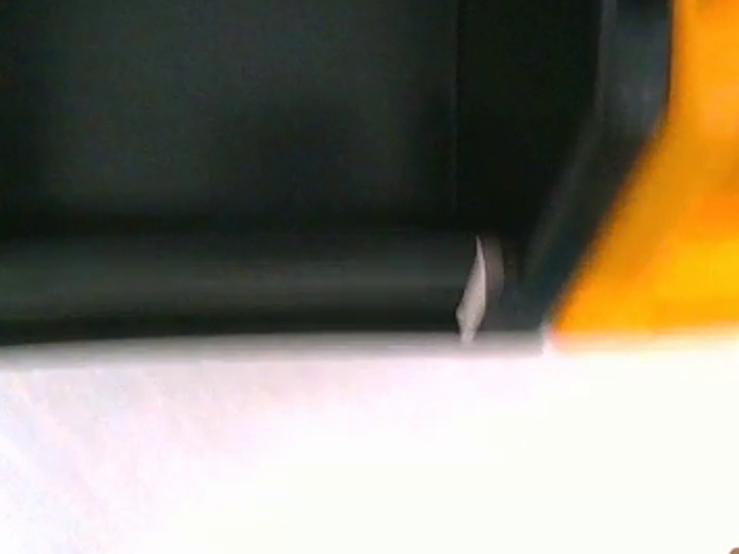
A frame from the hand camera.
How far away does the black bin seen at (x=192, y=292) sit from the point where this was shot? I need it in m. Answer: About 0.138 m from the camera.
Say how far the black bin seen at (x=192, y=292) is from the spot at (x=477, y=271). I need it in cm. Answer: I'd say 4.8 cm.
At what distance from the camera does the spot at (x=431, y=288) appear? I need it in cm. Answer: Roughly 14.1 cm from the viewpoint.
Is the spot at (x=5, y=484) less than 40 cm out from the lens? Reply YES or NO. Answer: YES
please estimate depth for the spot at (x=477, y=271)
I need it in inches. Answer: Looks like 5.4 in.
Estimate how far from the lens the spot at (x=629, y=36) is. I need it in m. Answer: Close to 0.100 m.
